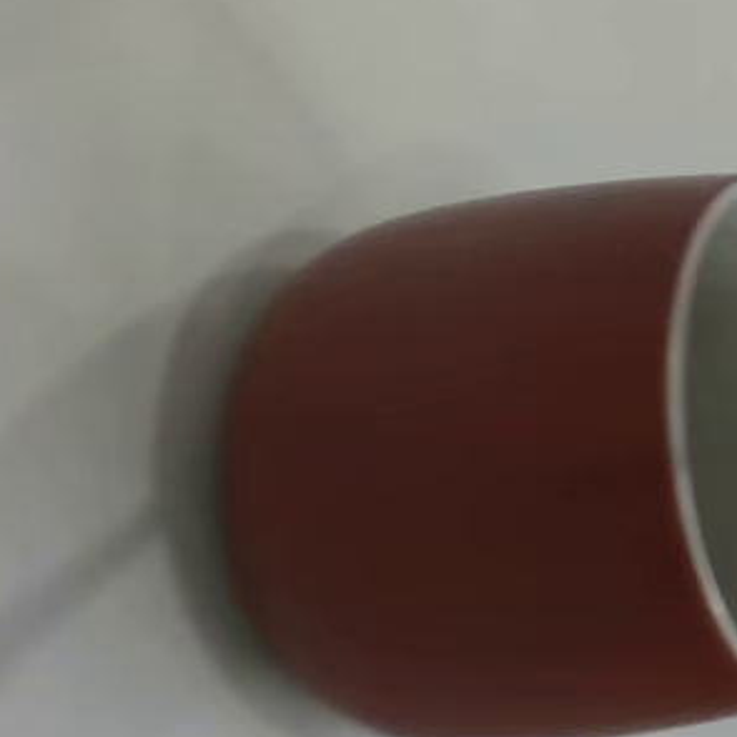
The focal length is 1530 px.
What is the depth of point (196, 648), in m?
0.257
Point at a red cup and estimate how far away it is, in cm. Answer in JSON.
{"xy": [555, 482], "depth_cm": 21.7}
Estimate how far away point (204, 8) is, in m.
0.273
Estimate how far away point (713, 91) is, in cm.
45.3
